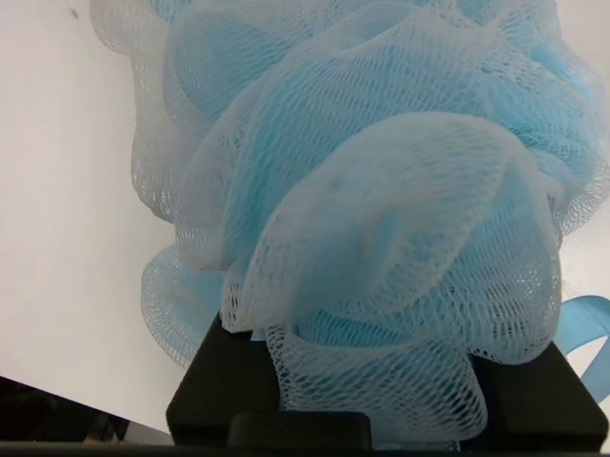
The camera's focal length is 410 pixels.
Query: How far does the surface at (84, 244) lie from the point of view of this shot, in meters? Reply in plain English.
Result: The range from the camera to the surface at (84, 244) is 0.199 meters.
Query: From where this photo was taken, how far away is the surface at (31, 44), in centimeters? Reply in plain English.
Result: In this image, the depth of the surface at (31, 44) is roughly 16.9 centimeters.
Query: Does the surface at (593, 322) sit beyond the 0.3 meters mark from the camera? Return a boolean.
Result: false
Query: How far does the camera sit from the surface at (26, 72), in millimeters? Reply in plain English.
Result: From the viewpoint of this photo, the surface at (26, 72) is 173 millimeters away.
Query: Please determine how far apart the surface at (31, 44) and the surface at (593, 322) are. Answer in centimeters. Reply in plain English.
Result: distance from the surface at (31, 44) to the surface at (593, 322) is roughly 27.3 centimeters
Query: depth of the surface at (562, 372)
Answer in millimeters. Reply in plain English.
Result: From where the picture was taken, the surface at (562, 372) is about 72 millimeters away.
